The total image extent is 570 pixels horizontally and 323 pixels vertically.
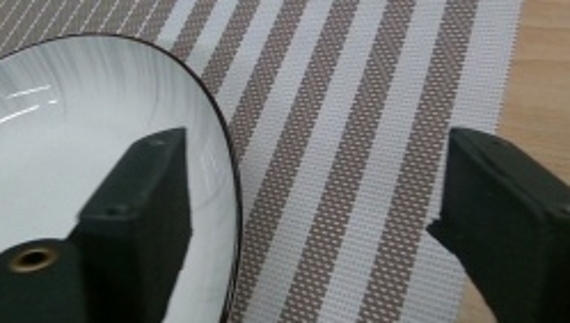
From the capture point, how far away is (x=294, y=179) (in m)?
0.17

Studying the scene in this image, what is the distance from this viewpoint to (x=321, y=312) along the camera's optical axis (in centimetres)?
15.1

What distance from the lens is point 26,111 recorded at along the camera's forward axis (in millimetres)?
210

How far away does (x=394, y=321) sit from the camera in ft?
0.47

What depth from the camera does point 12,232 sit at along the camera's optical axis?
198mm

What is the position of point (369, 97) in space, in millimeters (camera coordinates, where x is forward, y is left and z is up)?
(179, -30, 23)

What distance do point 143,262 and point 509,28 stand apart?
6.04 inches

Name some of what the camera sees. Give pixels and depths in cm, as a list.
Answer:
- plate (21, 170): 20.8 cm

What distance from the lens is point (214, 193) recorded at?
16.4cm

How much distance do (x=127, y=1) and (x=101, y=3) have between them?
17mm

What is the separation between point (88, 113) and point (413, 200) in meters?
0.13

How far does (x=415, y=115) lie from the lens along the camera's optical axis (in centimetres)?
17.0

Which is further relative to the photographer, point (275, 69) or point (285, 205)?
point (275, 69)

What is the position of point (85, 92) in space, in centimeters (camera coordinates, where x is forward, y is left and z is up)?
(20.3, 8.2, 2.8)

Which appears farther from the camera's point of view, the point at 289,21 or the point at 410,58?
the point at 289,21

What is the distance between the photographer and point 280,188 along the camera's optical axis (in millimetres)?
173

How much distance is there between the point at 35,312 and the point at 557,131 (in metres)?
0.15

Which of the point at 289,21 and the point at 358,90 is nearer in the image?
the point at 358,90
